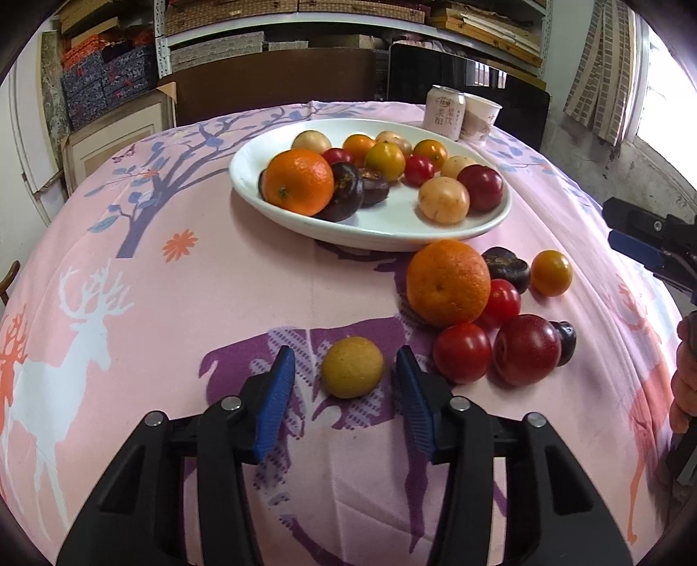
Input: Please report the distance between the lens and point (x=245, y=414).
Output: 7.4 centimeters from the camera.
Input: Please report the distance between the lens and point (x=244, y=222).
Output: 19.5 centimeters from the camera.
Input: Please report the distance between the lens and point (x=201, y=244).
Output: 17.9 centimeters from the camera.
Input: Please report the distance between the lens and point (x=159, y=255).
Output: 17.2 centimeters from the camera.
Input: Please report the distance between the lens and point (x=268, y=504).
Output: 8.4 centimeters from the camera.
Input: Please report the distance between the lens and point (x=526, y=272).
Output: 14.9 centimeters from the camera.
